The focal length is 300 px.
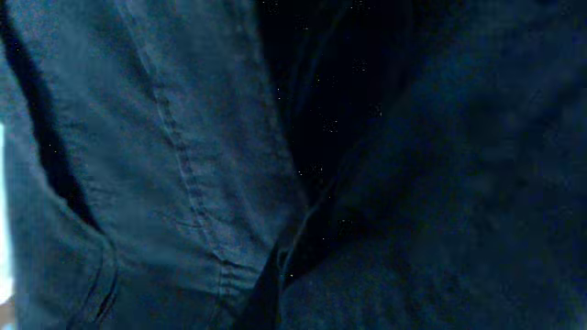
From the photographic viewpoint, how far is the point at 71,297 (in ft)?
0.840

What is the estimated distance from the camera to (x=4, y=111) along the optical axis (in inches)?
8.97

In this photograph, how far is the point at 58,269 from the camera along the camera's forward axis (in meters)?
0.256

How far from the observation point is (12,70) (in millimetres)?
210

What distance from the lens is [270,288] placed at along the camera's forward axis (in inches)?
2.80
